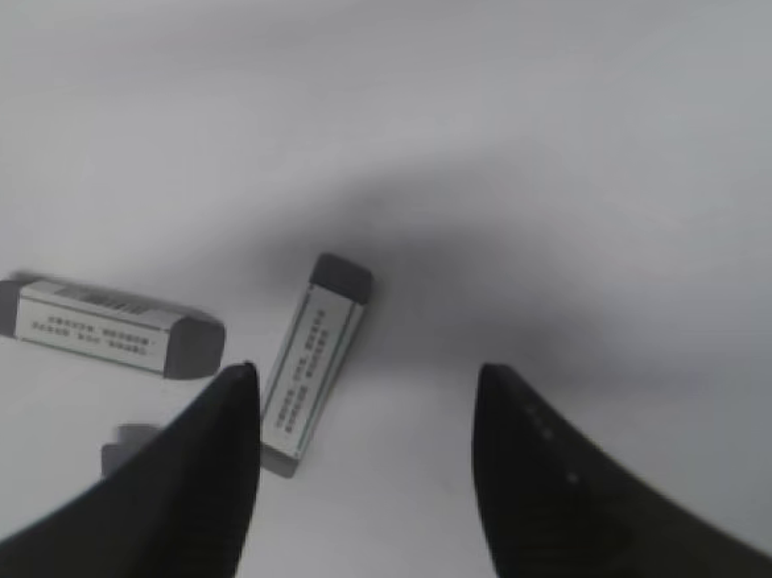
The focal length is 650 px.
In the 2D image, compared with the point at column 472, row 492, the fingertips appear higher.
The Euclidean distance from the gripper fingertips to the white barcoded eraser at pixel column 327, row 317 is 4.8 centimeters.
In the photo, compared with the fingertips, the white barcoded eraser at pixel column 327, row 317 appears higher.
